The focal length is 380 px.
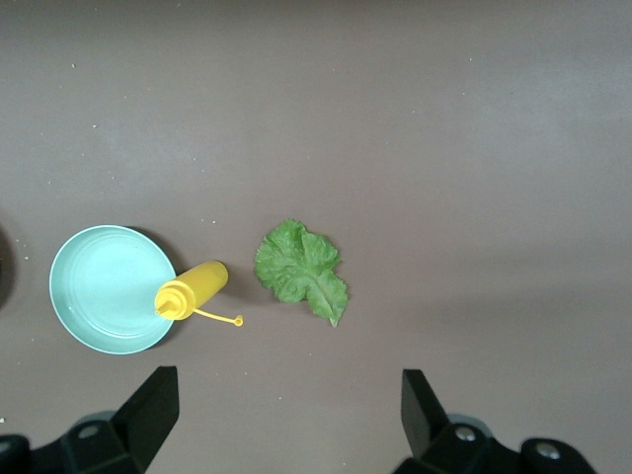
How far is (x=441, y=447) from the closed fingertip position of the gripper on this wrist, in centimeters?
7.8

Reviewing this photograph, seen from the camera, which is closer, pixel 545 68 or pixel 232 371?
pixel 545 68

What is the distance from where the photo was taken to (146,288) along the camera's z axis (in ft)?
1.903

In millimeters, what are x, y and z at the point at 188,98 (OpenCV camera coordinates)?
(-187, -201, 545)

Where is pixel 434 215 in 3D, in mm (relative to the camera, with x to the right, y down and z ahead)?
(167, -33, 548)

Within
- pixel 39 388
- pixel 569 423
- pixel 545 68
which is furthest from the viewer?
pixel 39 388

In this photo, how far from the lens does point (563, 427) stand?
0.580 m

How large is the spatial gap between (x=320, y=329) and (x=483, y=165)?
335 millimetres

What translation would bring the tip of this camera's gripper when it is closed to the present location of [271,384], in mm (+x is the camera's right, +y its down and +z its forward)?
(-64, 169, 434)

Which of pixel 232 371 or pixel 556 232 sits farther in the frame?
pixel 232 371

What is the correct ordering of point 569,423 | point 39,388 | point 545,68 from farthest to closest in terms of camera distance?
1. point 39,388
2. point 569,423
3. point 545,68

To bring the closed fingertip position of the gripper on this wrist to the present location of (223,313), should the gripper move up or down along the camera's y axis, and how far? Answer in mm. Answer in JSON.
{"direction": "down", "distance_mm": 55}

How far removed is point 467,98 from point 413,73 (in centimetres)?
8.2

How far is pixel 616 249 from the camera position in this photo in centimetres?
54.0

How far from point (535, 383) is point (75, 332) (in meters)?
0.704

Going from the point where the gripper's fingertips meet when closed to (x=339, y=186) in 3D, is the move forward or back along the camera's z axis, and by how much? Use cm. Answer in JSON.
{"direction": "forward", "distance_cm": 38.6}

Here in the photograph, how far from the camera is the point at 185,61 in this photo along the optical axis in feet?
1.766

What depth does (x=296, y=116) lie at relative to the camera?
21.25 inches

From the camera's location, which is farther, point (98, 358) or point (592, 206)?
point (98, 358)

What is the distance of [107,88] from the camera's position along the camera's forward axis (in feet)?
1.803

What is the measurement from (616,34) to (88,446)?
2.265 ft

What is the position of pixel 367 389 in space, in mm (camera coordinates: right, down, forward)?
(76, 233, 590)

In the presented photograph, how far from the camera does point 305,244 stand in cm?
54.7

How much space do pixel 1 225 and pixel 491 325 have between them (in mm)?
763

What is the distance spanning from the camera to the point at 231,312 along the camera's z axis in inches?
23.06

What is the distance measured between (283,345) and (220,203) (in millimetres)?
235

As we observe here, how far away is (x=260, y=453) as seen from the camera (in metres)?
0.616
